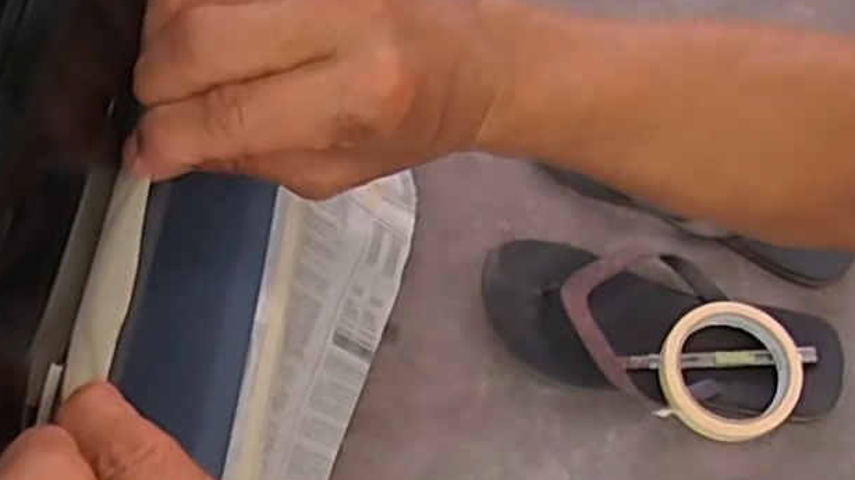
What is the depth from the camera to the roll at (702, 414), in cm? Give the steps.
Edges: (658, 371), (804, 371)
Physical size parallel to the image plane ≈ 10.6 cm
Size in pixels = 804 - 658 = 146 px
Focal length ≈ 880 px
Distance from the camera = focal length * physical size / size in pixels = 880 * 10.6 / 146 = 63.9 cm
